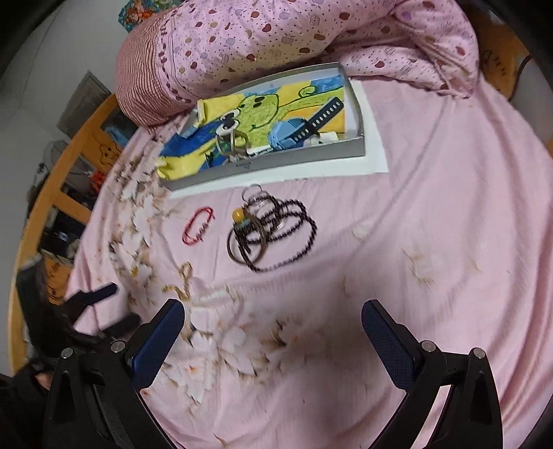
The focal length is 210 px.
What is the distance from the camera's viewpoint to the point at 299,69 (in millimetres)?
321

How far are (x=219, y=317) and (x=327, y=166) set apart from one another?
0.225 m

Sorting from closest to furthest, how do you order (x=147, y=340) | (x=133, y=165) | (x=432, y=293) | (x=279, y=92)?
(x=147, y=340), (x=432, y=293), (x=279, y=92), (x=133, y=165)

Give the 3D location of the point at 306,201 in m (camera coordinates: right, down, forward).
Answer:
(0.039, -0.046, 0.245)

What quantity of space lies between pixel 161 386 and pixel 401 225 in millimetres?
357

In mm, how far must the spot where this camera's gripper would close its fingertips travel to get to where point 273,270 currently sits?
94

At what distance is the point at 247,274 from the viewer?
0.235m

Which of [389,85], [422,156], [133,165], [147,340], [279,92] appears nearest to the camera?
[147,340]

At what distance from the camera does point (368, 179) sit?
0.223 m

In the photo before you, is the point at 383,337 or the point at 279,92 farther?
the point at 279,92

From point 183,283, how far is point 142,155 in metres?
0.459

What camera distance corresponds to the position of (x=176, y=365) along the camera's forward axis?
21.4 cm

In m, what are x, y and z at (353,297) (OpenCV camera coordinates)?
(0.073, 0.052, 0.179)

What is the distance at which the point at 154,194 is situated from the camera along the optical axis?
0.380 meters

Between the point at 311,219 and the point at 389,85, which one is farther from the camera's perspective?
the point at 389,85

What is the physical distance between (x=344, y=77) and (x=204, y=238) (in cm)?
36.7

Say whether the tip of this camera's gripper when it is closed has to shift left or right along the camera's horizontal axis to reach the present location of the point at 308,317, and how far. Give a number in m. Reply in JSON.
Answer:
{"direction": "right", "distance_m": 0.032}

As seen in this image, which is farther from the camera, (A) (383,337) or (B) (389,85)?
(B) (389,85)

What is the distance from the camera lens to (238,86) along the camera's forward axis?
14.76 inches

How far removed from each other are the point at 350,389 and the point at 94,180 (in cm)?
253.4

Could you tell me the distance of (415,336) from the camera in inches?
5.52

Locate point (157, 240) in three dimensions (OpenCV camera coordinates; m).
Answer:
(-0.194, 0.000, 0.319)

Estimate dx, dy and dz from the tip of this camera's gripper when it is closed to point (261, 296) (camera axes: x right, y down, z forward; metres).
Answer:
(-0.013, 0.022, 0.087)

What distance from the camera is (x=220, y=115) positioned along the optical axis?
410 millimetres

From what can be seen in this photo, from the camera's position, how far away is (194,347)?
0.723 feet

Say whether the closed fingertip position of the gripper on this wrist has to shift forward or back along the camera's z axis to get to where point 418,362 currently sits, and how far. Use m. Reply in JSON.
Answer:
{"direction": "back", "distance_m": 0.075}

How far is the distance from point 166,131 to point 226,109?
24.4cm
